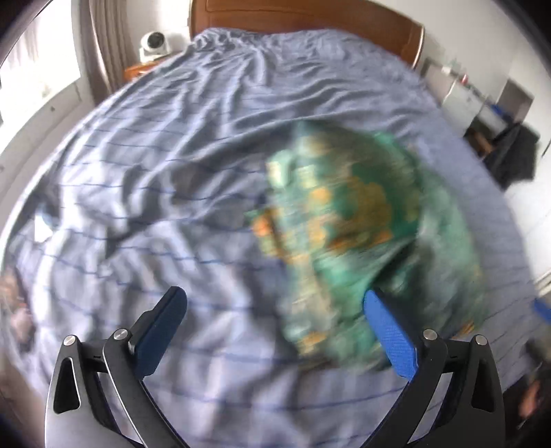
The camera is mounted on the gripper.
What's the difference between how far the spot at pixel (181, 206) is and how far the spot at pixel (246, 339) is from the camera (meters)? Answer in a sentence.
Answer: The spot at pixel (181, 206) is farther by 0.078 metres.
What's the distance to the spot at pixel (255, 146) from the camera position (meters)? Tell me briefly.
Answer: About 0.329 metres from the camera.
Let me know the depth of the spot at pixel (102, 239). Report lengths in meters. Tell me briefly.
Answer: Approximately 0.225 metres.
